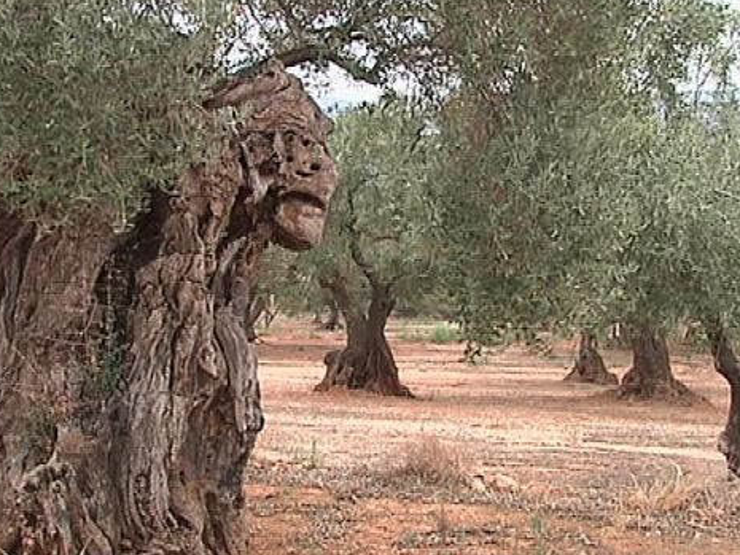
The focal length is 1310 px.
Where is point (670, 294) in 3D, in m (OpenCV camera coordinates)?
(3.06, 0.18, 13.34)

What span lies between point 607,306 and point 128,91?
6.84 m

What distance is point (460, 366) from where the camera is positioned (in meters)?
45.9

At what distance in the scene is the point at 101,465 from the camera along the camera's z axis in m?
7.86

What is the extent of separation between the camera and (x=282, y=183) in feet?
27.7

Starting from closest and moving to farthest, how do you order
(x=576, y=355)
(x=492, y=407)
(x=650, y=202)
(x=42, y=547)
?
(x=42, y=547)
(x=650, y=202)
(x=492, y=407)
(x=576, y=355)

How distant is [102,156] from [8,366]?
6.83ft

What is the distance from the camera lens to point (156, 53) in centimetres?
668

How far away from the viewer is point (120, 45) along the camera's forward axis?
6488 mm

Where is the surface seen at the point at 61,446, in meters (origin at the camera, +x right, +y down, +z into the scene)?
(-1.86, 1.01, 7.86)

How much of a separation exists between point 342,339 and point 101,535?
53533 mm

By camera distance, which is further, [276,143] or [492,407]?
[492,407]

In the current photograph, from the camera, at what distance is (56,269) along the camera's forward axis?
8174mm

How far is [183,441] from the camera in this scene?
8278mm

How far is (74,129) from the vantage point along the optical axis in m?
6.58

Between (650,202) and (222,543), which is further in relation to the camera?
(650,202)

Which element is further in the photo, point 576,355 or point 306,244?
point 576,355

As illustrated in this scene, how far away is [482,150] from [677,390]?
24.2 m

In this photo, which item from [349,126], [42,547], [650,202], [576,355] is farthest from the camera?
[576,355]

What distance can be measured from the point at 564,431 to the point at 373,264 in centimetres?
829

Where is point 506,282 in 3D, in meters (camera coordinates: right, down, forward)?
(0.93, 0.03, 8.89)

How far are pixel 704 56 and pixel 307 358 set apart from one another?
37.5 meters

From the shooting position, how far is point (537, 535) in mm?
11428
